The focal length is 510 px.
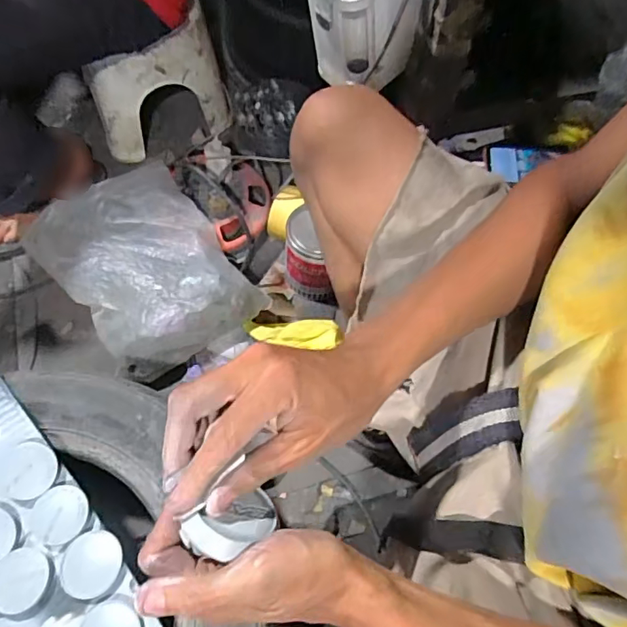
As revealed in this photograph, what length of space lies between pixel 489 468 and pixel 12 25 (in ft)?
2.39

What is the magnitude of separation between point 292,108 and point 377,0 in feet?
1.34

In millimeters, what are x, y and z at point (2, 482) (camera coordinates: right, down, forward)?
(-330, 180, 544)

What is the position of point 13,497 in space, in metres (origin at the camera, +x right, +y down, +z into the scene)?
(-0.315, 0.194, 0.539)

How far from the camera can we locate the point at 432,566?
1.247 ft

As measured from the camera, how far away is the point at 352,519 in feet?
2.23

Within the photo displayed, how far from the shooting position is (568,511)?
0.875 feet

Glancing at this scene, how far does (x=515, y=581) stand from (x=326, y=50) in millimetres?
596

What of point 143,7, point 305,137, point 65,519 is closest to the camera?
point 305,137

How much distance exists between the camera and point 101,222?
2.456ft

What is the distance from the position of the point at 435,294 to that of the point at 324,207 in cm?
18.7

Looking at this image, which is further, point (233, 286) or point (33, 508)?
point (233, 286)

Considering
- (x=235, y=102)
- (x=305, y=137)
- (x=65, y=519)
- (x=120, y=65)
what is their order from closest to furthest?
(x=305, y=137) → (x=65, y=519) → (x=120, y=65) → (x=235, y=102)

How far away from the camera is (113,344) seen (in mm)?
733

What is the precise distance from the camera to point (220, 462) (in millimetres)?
289

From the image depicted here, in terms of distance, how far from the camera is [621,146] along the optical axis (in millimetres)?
340

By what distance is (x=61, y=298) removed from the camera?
2.715 ft

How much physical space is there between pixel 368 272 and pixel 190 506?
28.7cm

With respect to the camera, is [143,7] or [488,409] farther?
[143,7]

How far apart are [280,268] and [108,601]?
540mm

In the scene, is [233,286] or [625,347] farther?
[233,286]

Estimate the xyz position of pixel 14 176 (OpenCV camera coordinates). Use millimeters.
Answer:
(-422, -193, 722)

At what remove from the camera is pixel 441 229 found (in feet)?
1.53
